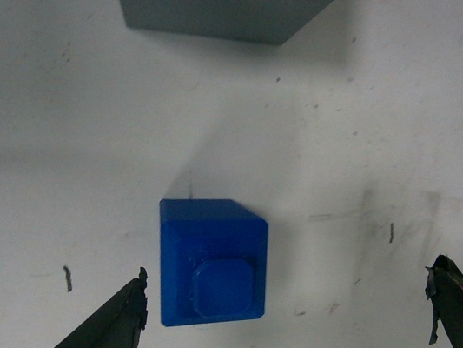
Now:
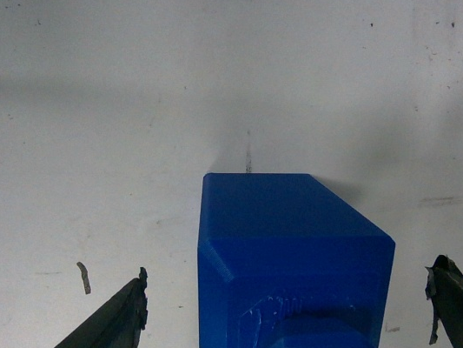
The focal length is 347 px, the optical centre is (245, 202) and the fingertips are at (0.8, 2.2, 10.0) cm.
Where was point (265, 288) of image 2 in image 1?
[197, 245]
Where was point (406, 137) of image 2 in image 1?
[294, 174]
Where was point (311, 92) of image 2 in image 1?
[231, 146]
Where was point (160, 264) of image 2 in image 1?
[127, 265]
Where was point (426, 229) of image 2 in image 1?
[315, 236]
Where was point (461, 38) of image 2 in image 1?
[322, 114]
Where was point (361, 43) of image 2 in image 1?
[261, 116]
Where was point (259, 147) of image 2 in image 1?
[197, 181]
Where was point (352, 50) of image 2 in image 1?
[256, 120]
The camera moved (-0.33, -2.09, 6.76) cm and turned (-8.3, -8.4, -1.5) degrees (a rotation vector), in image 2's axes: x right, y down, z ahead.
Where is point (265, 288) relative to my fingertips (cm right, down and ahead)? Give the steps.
In image 1: (197, 245)
Lens distortion: small
With the camera's turn undone = (197, 245) rotated by (8.3, 8.4, 1.5) degrees = (248, 194)
Disparity in y = 194 - 288 = -94 px
Pixels from centre = 194 - 202 = -8 px
Depth = (focal length * move down - pixels from centre * move ahead) / disparity = (347 * (-2.09) - (-8) * 6.76) / (-94) = (-725.23 - (-54.08)) / (-94) = -671.15 / (-94) = 7.1 cm
Right of the camera = (x - centre x) * depth / focal length = (265 - 245) * 7.1 / 347 = 0.4 cm
Down from the camera = (y - centre y) * depth / focal length = (288 - 202) * 7.1 / 347 = 1.8 cm
From the fingertips = (right, down, depth) - fingertips = (0.4, 1.8, 7.1) - (0.8, 2.2, 10.0) = (-0.4, -0.4, -2.9) cm
Between the fingers? no
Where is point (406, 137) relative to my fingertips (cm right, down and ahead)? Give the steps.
In image 1: (294, 174)
Lens distortion: small
With the camera's turn undone = (294, 174) rotated by (8.3, 8.4, 1.5) degrees = (351, 123)
Disparity in x = 351 - 406 = -55 px
Pixels from centre = 351 - 245 = 106 px
Depth = (focal length * move right - pixels from centre * move ahead) / disparity = (347 * (-0.33) - 106 * 6.76) / (-55) = (-114.51 - 716.56) / (-55) = -831.07 / (-55) = 15.1 cm
Right of the camera = (x - centre x) * depth / focal length = (406 - 245) * 15.1 / 347 = 7.0 cm
Down from the camera = (y - centre y) * depth / focal length = (137 - 202) * 15.1 / 347 = -2.8 cm
From the fingertips = (right, down, depth) - fingertips = (7.0, -2.8, 15.1) - (0.8, 2.2, 10.0) = (6.2, -5.0, 5.1) cm
Between the fingers? no
